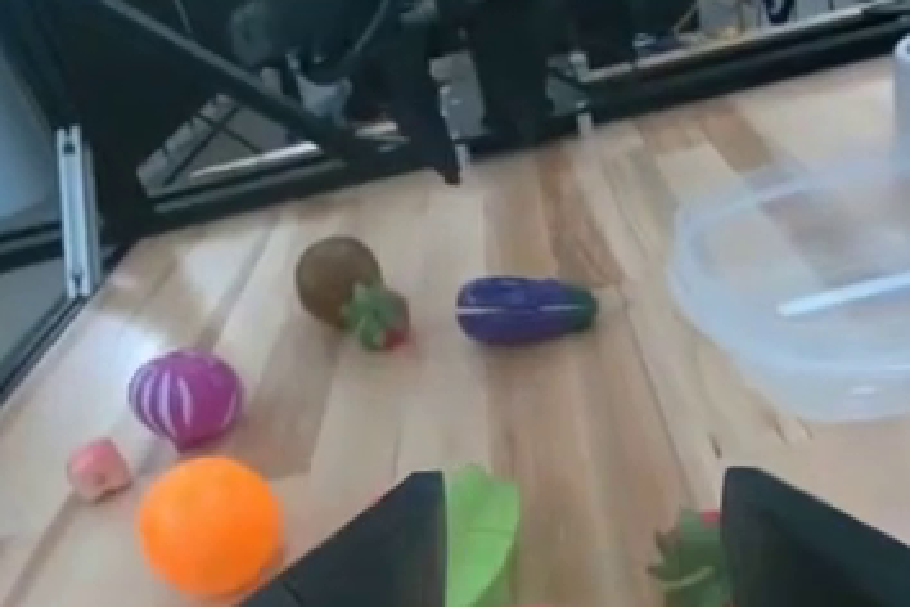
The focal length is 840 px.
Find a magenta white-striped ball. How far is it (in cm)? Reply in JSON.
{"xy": [186, 381], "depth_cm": 40.8}
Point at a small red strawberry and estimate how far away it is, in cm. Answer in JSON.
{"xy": [376, 312], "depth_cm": 46.0}
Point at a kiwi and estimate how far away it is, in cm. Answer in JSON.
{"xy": [335, 263], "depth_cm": 49.0}
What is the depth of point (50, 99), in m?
0.685
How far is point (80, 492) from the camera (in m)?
0.410
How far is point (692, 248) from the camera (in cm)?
39.8
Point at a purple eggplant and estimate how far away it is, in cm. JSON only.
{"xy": [517, 312], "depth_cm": 43.1}
